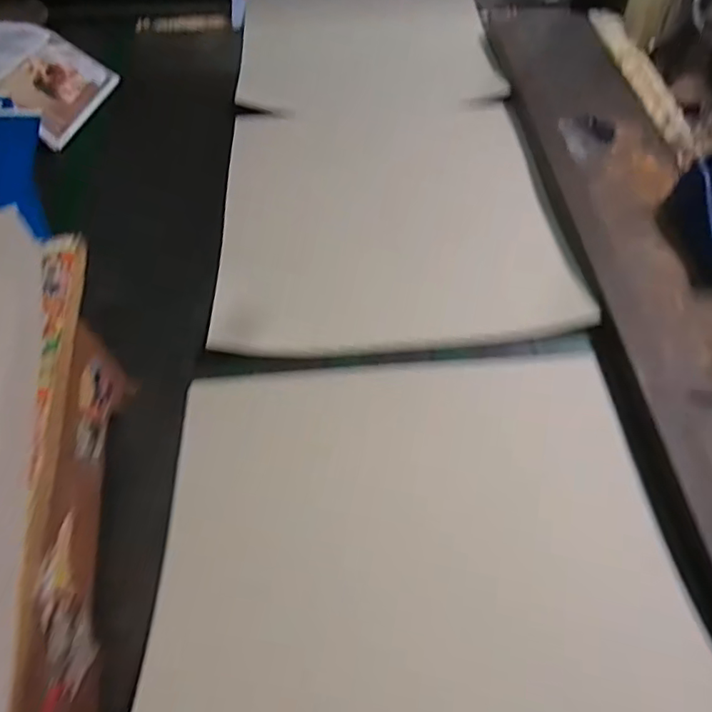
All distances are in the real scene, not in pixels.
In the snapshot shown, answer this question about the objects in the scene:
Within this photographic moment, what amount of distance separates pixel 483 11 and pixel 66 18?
773mm

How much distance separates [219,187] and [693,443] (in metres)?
0.67

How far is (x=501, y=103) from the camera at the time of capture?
2.730 ft

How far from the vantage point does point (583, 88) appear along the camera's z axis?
86.6cm

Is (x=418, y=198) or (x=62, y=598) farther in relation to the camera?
(x=418, y=198)

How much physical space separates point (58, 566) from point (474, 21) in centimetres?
107.9

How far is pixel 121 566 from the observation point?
510 mm

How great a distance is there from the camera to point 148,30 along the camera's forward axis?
1.01 meters

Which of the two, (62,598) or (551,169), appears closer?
(62,598)

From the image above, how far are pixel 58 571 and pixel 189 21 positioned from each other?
1.01 m

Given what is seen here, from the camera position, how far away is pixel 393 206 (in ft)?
2.59

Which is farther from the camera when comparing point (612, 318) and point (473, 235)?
point (473, 235)

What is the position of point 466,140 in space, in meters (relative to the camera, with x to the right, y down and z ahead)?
(0.171, -0.334, 0.816)

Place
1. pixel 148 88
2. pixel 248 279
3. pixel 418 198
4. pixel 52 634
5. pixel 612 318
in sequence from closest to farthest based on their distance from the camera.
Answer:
pixel 52 634, pixel 612 318, pixel 248 279, pixel 418 198, pixel 148 88

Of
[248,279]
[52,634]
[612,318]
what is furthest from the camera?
[248,279]

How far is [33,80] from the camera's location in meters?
0.82

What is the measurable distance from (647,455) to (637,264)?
10.06 inches

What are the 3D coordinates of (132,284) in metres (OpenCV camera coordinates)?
(-0.271, -0.090, 0.679)

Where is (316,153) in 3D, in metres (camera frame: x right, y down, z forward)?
(-0.060, -0.310, 0.820)

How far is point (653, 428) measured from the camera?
0.53 meters

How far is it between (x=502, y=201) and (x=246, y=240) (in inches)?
14.23

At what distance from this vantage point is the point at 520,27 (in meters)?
0.99

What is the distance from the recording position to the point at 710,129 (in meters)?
2.13
